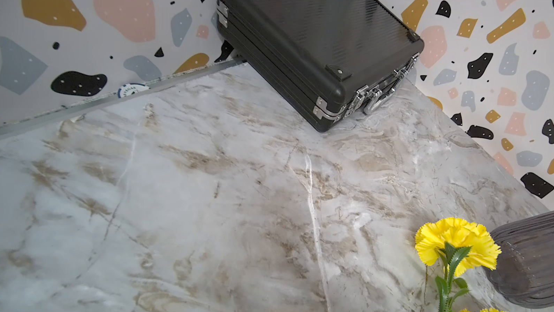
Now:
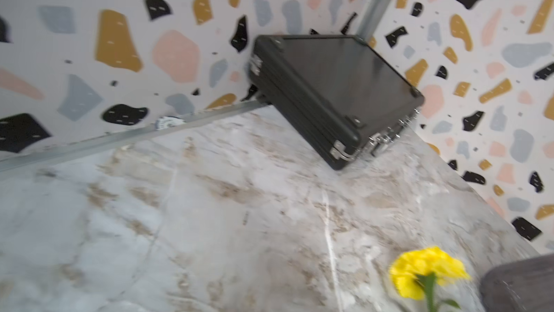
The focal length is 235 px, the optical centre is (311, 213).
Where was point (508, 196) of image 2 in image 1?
[518, 150]
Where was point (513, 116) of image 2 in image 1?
[527, 55]
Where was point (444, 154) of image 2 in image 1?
[447, 107]
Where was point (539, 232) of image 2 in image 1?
[551, 187]
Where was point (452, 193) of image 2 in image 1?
[455, 151]
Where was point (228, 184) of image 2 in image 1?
[196, 154]
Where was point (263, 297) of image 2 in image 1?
[237, 272]
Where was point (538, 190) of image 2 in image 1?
[552, 140]
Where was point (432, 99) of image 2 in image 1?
[433, 44]
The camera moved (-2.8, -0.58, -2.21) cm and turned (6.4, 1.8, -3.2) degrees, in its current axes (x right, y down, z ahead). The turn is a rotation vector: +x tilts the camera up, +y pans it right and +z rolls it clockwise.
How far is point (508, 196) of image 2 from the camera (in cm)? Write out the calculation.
Same point in image 1: (518, 150)
Lens distortion: small
With the camera's turn undone = (518, 150) rotated by (-6.4, -1.8, 3.2) degrees = (504, 189)
Disparity in y = 189 - 196 = -7 px, too small to triangulate
Estimated depth: about 49.7 cm
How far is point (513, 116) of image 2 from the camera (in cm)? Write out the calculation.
Same point in image 1: (527, 55)
Lens distortion: small, but non-square pixels can throw off triangulation
Estimated depth: about 43.5 cm
